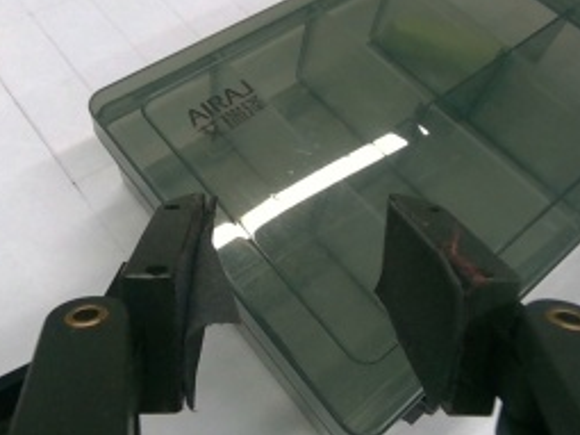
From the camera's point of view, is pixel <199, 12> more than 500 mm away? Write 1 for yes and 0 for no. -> 0
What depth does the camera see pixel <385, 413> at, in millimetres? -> approx. 124 mm
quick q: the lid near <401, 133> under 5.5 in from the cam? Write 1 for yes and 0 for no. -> 0
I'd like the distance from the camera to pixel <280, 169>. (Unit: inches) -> approx. 6.2 in
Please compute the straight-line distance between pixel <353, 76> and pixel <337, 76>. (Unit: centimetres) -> approx. 0.7 cm
